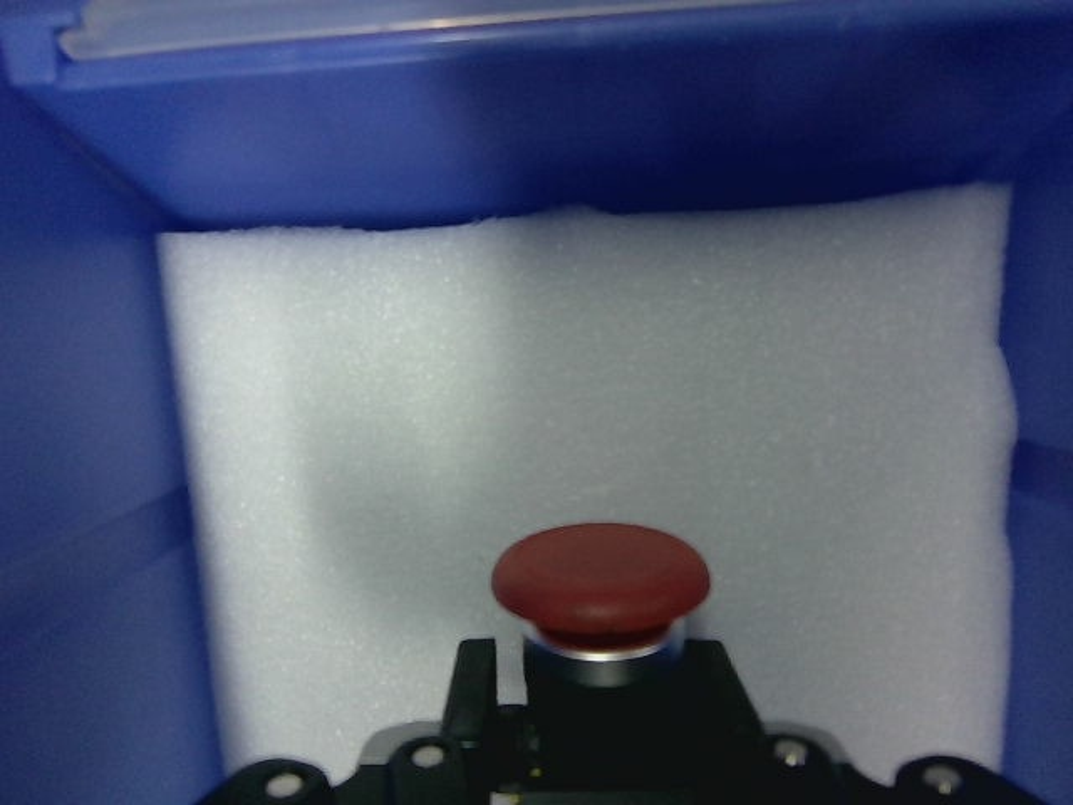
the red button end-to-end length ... 3.9cm.
